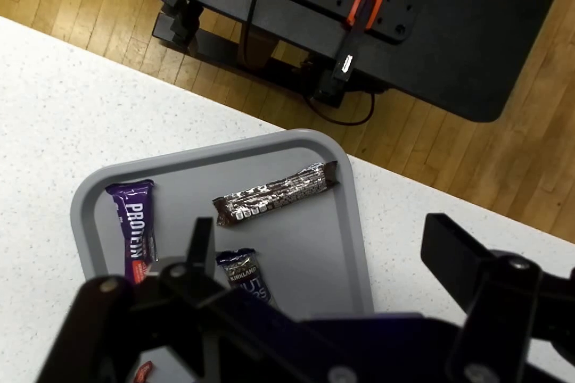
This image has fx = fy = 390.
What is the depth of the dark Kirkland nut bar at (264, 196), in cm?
41.5
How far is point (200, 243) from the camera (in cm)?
13.1
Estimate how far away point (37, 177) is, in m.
0.420
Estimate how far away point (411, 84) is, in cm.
46.3
